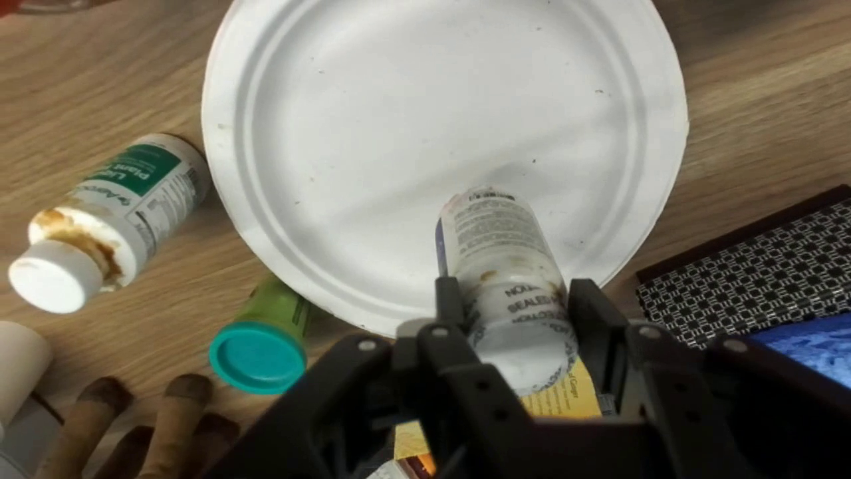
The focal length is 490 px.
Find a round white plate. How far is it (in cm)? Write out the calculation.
Position in the image: (399, 119)
Edge pixels: (210, 167), (679, 167)
Size in the image = 679 - 210 = 469 px
Real size ~ 22.0 cm
Depth = focal length * real size / size in the image = 490 * 22.0 / 469 = 23.0 cm
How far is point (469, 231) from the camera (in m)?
0.19
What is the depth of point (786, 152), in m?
0.24
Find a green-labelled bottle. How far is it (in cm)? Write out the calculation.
Position in the image: (129, 213)
Edge pixels: (79, 183), (142, 269)
Size in the image = sqrt((142 - 79)**2 + (269 - 183)**2) = 107 px
Real size ~ 4.3 cm
Depth = focal length * real size / size in the image = 490 * 4.3 / 107 = 19.7 cm
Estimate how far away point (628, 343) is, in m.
0.12
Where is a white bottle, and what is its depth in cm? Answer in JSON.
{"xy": [508, 265], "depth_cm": 16.7}
